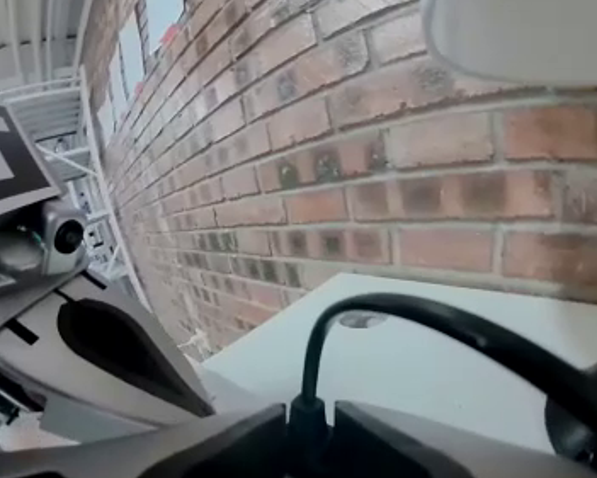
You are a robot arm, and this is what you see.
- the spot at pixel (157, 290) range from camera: 129.2 cm
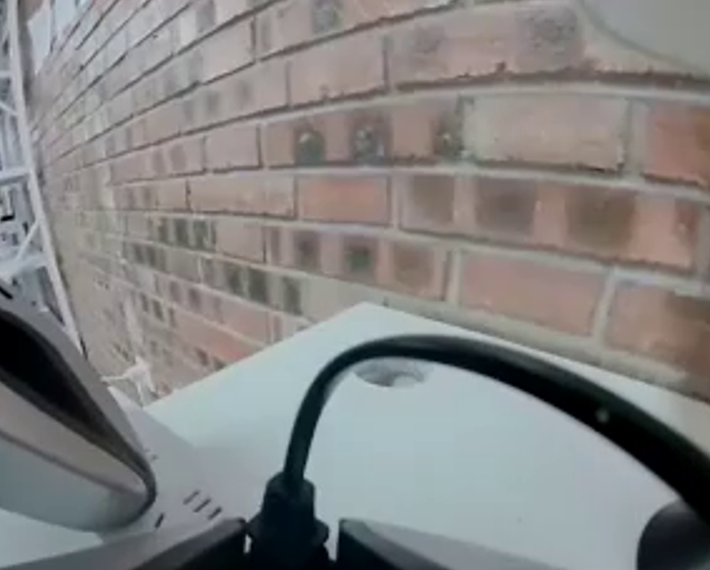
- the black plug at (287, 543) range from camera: 9.8 cm
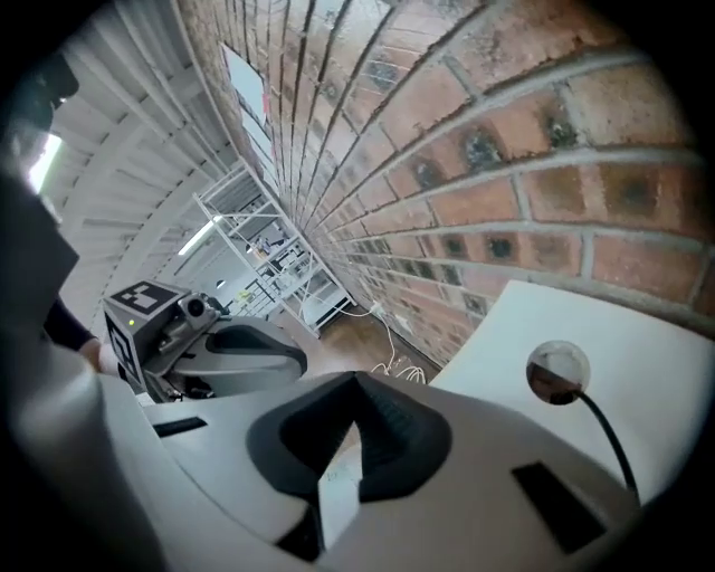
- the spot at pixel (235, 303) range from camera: 376.8 cm
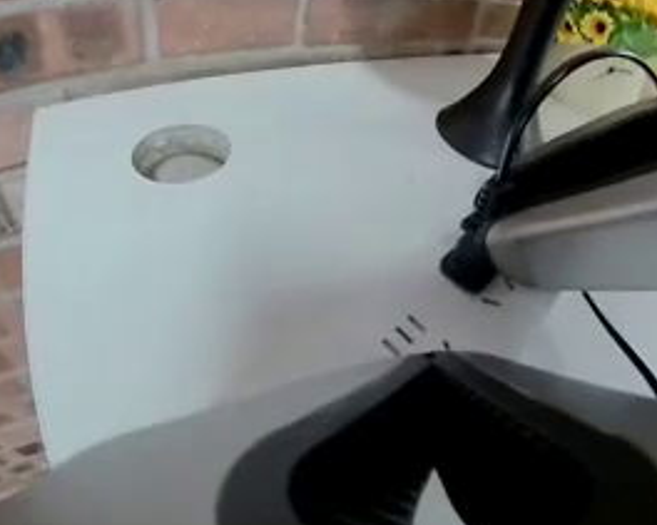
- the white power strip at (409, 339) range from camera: 16.1 cm
